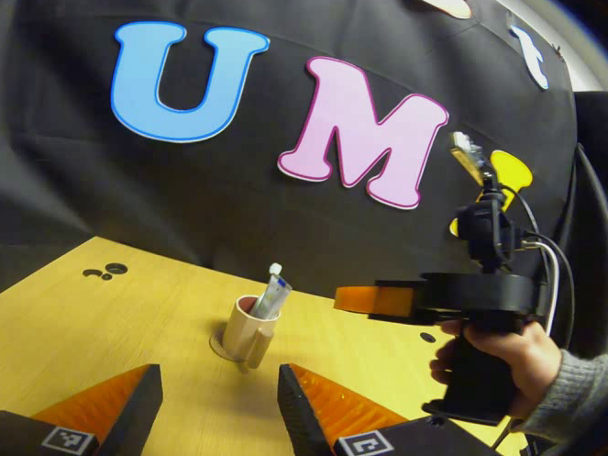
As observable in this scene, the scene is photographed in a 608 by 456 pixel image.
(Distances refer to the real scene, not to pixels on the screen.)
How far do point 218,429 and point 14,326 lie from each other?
0.351 meters

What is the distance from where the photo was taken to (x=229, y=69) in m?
0.500

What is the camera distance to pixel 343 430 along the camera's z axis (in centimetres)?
8.8

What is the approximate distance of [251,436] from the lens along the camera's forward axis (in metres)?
0.285

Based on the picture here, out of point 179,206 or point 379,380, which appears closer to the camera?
point 379,380

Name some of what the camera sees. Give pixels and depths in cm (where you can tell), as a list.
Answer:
- round coaster [220,350]: 43.6 cm
- grey sleeve [579,392]

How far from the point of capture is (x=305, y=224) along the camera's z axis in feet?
2.218

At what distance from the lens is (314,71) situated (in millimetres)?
537

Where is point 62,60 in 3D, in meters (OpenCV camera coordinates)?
(-0.496, -0.457, 0.388)

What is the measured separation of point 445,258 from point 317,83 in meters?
0.606

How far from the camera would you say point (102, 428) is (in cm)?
6.4

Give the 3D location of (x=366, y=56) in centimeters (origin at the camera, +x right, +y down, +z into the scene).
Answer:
(17.1, -42.7, 54.9)

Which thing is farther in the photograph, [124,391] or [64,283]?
[64,283]

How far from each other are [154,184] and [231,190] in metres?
0.175

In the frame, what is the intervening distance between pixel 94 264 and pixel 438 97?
92.6 centimetres

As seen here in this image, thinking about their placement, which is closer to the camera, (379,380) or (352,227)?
(379,380)

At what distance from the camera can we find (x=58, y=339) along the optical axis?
0.285 meters

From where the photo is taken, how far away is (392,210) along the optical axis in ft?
2.260
